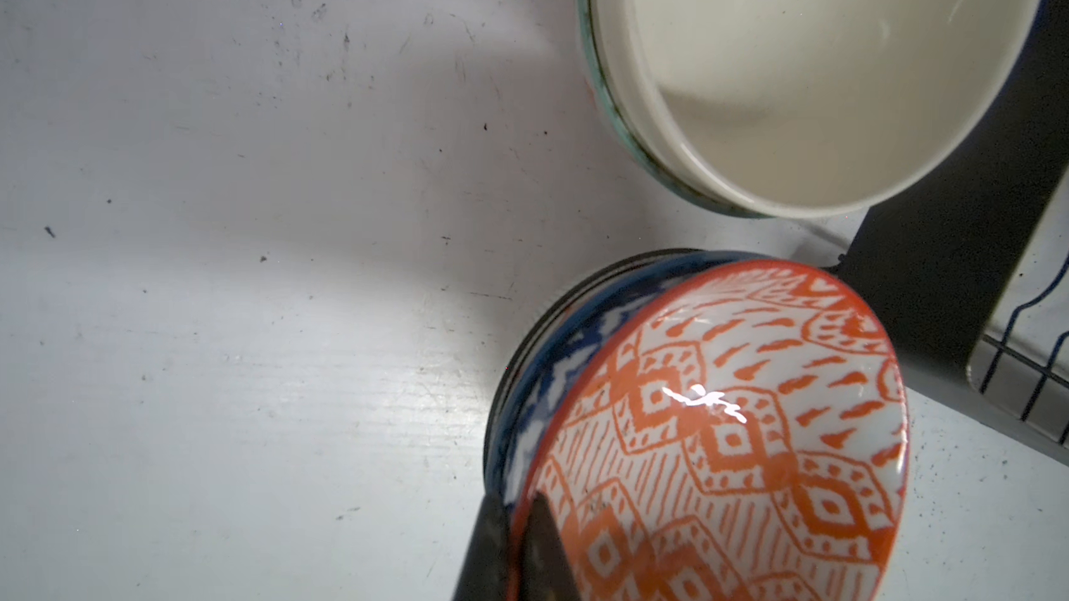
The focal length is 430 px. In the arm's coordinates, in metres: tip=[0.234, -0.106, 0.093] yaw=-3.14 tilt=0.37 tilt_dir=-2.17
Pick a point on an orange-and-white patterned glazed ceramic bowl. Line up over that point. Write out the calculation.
Orange-and-white patterned glazed ceramic bowl: pixel (718, 470)
Going straight down, the gripper lands at: (462, 365)
Gap right in the image ≈ 0.081 m
Gap up in the image ≈ -0.022 m
Image right, in the arm's axes = (cos(yaw), sin(yaw)) = (cos(-3.14), sin(-3.14)) = (-1.000, -0.002)
Image up, in the arm's axes = (-sin(yaw), cos(yaw)) = (0.002, -1.000)
Move = gap right × image right + gap up × image up = 0.081 × (-1.000, -0.002) + (-0.022) × (0.002, -1.000) = (-0.081, 0.022) m
Target = tip + move = (0.234, -0.106) + (-0.081, 0.022) = (0.153, -0.084) m
Length of the move = √((-0.081)² + 0.022²) = 0.084 m
Lined up already (within 0.02 m)? 0.084 ≥ 0.02, so no
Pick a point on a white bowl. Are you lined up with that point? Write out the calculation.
White bowl: pixel (811, 32)
Going straight down, the gripper lands at: (462, 365)
Gap right in the image ≈ 0.120 m
Gap up in the image ≈ 0.117 m
Image right, in the arm's axes = (cos(yaw), sin(yaw)) = (cos(-3.14), sin(-3.14)) = (-1.000, -0.002)
Image up, in the arm's axes = (-sin(yaw), cos(yaw)) = (0.002, -1.000)
Move = gap right × image right + gap up × image up = 0.120 × (-1.000, -0.002) + 0.117 × (0.002, -1.000) = (-0.120, -0.117) m
Target = tip + move = (0.234, -0.106) + (-0.120, -0.117) = (0.114, -0.223) m
Length of the move = √((-0.120)² + (-0.117)²) = 0.168 m
Lined up (within 0.02 m)? 0.168 ≥ 0.02, so no
